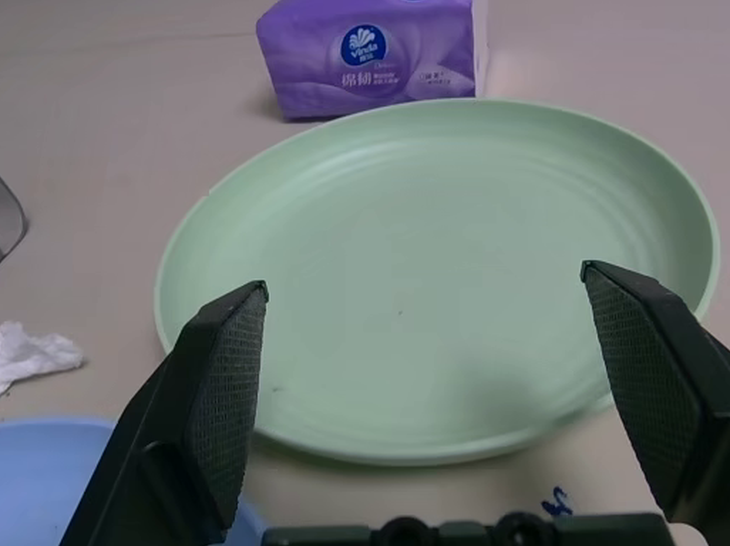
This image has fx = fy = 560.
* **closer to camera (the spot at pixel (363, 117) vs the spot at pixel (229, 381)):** spot at pixel (229, 381)
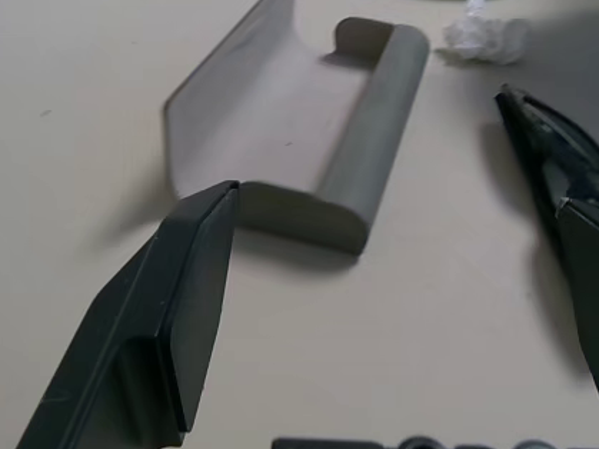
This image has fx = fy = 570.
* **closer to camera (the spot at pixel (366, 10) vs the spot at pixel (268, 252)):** spot at pixel (268, 252)
